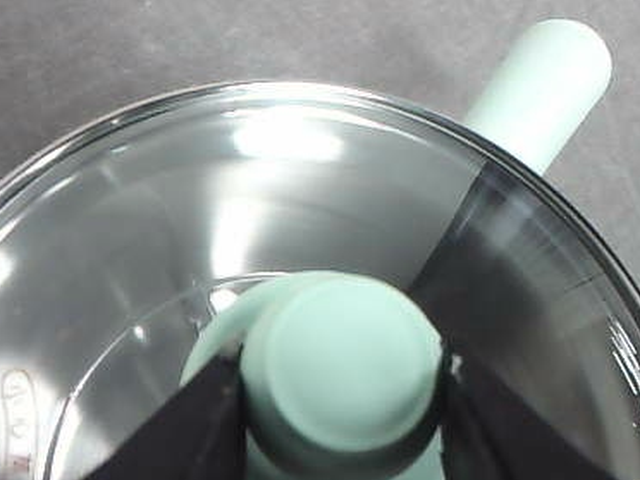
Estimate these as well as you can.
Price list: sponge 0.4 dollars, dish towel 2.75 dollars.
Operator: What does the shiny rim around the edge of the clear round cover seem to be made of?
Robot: Shiny metal
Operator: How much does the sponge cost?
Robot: The sponge costs 0.4 dollars.
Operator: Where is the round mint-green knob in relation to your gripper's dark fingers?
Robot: The knob is between your gripper's two dark fingers.
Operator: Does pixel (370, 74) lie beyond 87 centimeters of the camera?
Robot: no
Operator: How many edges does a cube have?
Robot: A cube has twelve edges.
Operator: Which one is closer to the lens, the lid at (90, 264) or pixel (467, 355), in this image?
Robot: pixel (467, 355)
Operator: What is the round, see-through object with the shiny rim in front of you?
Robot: It is a glass lid.
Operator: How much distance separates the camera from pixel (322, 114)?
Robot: roughly 18.1 centimeters
